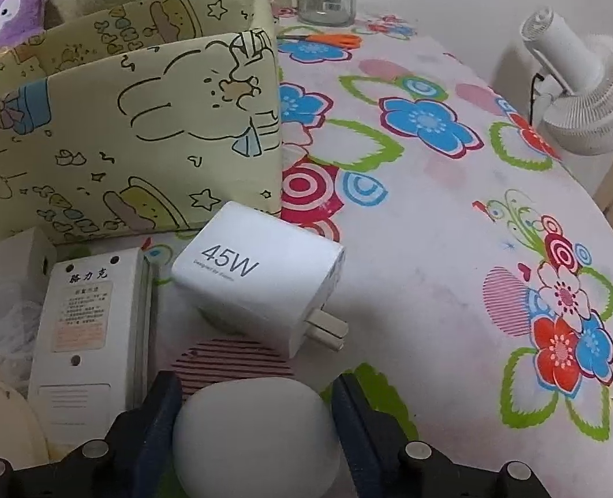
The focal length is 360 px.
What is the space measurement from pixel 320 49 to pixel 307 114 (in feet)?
0.504

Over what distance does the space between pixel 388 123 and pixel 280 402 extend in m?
0.209

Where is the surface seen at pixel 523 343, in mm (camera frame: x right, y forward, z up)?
(104, 141, -40)

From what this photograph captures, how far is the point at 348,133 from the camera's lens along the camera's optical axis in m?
0.233

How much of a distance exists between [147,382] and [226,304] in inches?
1.88

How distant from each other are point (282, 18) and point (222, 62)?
42.6 cm

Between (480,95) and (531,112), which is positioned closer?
(480,95)

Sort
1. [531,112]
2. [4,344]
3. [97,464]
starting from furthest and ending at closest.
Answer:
[531,112] → [4,344] → [97,464]

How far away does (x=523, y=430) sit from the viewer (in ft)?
0.379

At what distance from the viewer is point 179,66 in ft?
0.343

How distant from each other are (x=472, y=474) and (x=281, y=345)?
81 mm

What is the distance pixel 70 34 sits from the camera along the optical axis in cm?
18.9

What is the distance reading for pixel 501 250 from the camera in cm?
17.5

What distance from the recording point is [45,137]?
0.362 feet

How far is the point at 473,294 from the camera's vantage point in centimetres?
15.7

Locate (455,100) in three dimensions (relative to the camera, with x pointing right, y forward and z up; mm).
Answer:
(137, 281, 135)

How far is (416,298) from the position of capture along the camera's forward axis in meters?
0.154

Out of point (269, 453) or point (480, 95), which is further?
point (480, 95)

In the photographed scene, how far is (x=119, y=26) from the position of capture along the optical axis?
0.197 metres

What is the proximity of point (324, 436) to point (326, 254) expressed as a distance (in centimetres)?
6.7

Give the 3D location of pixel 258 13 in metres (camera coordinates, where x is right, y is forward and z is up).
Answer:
(-0.016, 0.125, 0.100)

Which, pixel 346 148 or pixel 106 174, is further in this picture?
pixel 346 148

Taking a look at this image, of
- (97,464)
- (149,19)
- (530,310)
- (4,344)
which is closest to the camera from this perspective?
(97,464)
